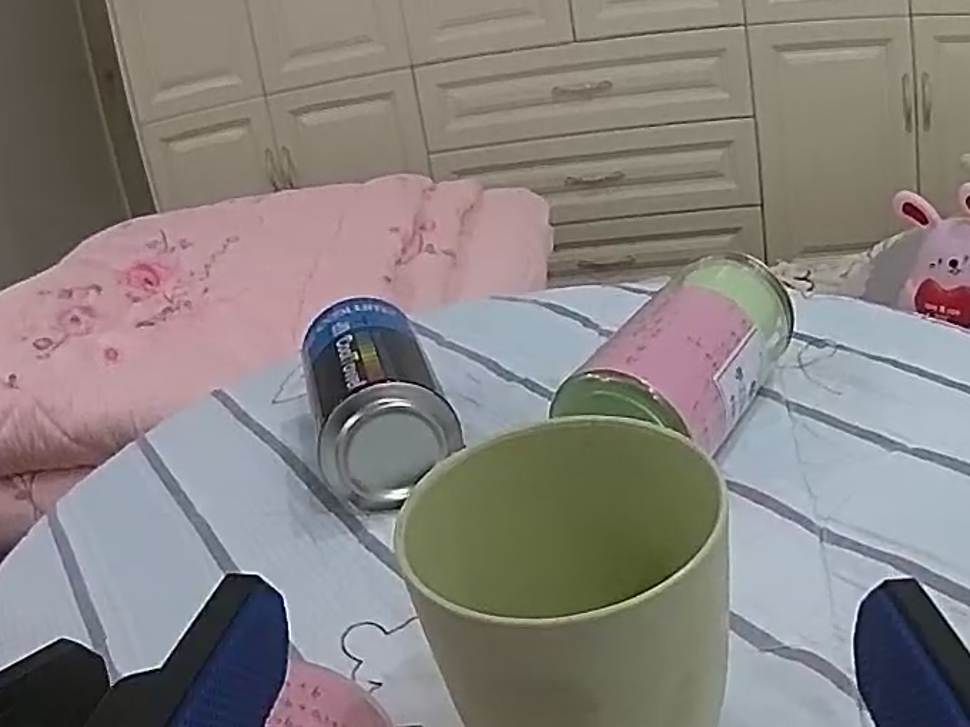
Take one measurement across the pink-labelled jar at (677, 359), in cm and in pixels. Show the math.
Actual size: about 6.4 cm
Edges: (633, 315), (738, 420)
Size in the image = sqrt((738 - 633)^2 + (420 - 315)^2) = 148 px
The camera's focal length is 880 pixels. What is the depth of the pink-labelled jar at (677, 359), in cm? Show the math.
Distance = focal length * actual size / size in the image = 880 * 6.4 / 148 = 38.1 cm
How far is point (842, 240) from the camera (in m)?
2.103
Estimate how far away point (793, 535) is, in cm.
33.4
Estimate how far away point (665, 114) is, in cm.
201.5
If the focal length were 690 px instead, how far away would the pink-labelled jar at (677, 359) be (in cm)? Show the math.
Distance = focal length * actual size / size in the image = 690 * 6.4 / 148 = 29.8 cm
